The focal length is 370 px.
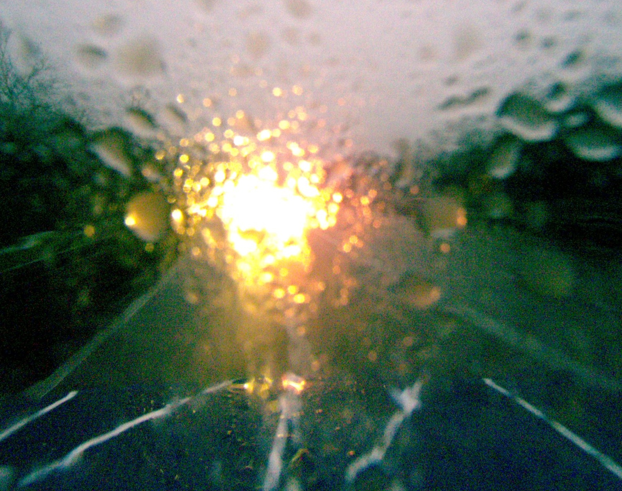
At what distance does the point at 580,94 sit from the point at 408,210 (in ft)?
86.9

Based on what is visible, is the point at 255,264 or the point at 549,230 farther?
the point at 549,230

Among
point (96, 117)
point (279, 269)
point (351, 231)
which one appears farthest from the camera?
point (96, 117)

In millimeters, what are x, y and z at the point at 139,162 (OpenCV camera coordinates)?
(-18236, -8764, 37970)

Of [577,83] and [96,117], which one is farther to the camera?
[96,117]

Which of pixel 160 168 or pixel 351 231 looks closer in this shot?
pixel 351 231

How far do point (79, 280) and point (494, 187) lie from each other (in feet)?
154

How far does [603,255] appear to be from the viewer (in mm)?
10969

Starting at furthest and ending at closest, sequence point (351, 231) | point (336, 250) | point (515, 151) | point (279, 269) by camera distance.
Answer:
point (515, 151), point (351, 231), point (336, 250), point (279, 269)

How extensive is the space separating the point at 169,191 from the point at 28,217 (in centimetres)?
2787

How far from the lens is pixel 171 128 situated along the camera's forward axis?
59.9 meters

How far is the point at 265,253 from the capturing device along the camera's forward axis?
9256 millimetres

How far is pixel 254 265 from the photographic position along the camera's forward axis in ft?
26.6

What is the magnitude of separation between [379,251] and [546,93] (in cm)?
4500

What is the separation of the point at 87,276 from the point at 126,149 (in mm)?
35480

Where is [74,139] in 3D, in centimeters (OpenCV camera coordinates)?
(-1141, -511, 1700)

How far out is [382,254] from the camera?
31.5 feet

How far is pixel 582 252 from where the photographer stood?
11.3m

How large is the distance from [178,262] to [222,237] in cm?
363

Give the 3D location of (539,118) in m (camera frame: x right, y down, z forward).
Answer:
(26.55, -14.85, 42.76)

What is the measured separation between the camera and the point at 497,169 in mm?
52880

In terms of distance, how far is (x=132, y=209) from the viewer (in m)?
27.9

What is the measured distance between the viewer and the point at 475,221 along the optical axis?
18.6m
